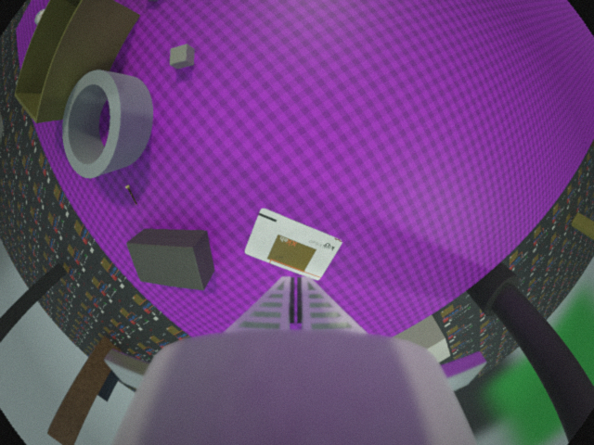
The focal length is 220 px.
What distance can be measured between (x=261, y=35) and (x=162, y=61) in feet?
0.323

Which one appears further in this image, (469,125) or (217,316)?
(217,316)

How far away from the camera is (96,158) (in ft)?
0.496

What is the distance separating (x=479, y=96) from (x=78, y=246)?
6.698ft

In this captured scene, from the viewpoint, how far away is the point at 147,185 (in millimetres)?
191

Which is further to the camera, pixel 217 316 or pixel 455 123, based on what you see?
pixel 217 316

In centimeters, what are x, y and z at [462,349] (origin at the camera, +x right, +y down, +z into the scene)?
(166.7, 128.4, 147.5)

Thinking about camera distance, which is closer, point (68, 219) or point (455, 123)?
point (455, 123)

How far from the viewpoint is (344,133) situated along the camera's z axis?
173mm

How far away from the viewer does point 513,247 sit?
0.220 metres

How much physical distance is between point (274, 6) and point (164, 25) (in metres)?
0.111

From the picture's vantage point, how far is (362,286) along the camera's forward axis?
23.7cm

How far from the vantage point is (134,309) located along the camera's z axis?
48.36 inches

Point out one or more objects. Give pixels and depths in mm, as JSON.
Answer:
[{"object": "block", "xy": [173, 257], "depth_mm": 180}, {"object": "cube", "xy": [182, 57], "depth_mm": 128}, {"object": "card", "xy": [291, 245], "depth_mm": 215}, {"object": "bolt", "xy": [131, 194], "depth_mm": 191}]

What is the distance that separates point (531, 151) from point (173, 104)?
43.8cm

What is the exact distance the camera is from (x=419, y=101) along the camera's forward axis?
0.157 meters

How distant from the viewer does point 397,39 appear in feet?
0.439

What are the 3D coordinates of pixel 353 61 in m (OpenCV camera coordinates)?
(0.048, -0.138, 0.147)
